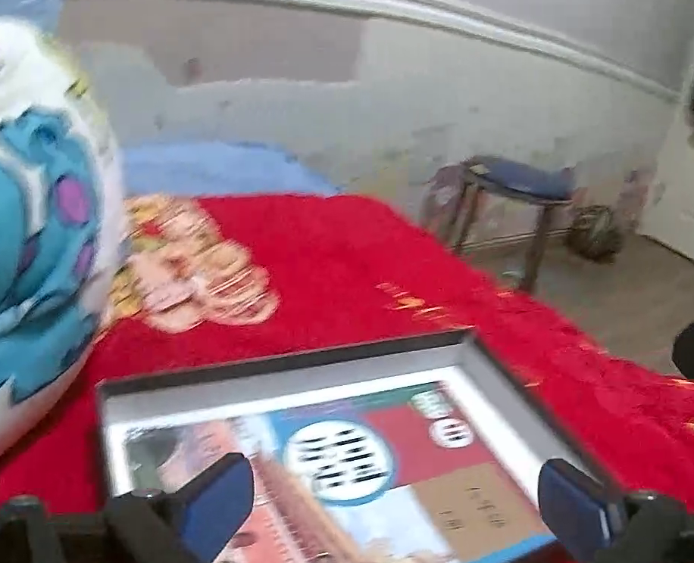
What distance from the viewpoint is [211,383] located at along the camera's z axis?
0.40 meters

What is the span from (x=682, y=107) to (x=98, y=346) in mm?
2965

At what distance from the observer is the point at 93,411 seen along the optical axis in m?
0.39

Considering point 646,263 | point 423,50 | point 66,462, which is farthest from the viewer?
point 646,263

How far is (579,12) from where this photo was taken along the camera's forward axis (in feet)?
5.66

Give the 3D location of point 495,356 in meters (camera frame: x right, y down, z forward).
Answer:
(0.128, 0.065, 0.474)

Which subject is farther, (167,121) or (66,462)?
(167,121)

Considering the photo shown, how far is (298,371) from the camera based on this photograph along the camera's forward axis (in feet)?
1.42

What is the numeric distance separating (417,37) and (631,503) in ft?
4.89

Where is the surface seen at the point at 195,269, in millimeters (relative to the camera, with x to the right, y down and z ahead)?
(-162, -15, 589)

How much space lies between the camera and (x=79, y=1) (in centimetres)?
88.9

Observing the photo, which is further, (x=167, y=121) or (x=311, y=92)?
(x=311, y=92)

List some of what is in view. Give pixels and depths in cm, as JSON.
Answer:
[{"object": "brown paper packet", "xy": [469, 519], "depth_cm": 35.3}, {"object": "blue stool", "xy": [525, 179], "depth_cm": 134.8}, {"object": "colourful textbook", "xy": [409, 483], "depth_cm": 37.6}, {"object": "shallow black box", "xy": [288, 369], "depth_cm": 42.9}, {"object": "red bedspread", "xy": [598, 377], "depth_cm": 54.7}]

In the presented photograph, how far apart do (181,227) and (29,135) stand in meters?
0.33

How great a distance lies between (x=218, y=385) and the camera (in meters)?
0.41

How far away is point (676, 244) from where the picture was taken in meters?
2.65

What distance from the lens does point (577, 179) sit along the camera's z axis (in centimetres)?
220.0

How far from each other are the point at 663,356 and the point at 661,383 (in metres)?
1.36
